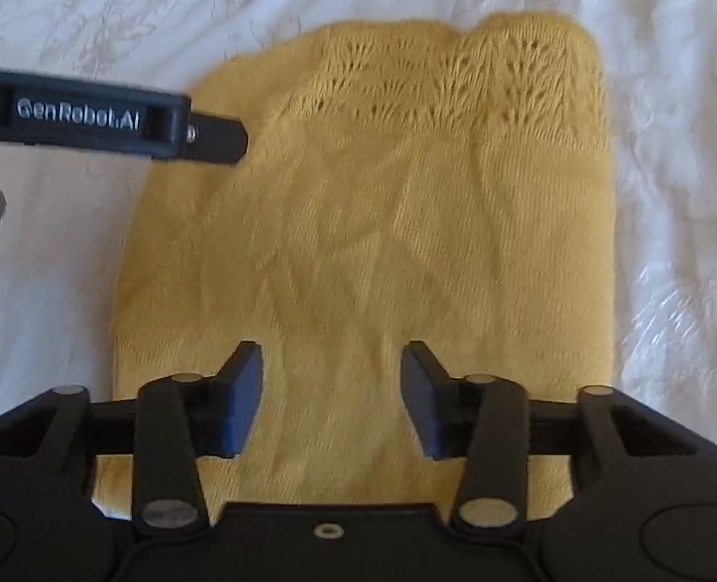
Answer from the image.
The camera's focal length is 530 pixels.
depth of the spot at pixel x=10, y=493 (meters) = 0.054
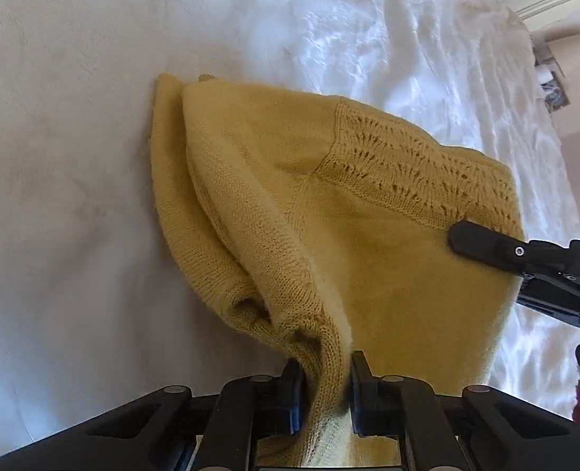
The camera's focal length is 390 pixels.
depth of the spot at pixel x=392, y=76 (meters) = 0.372
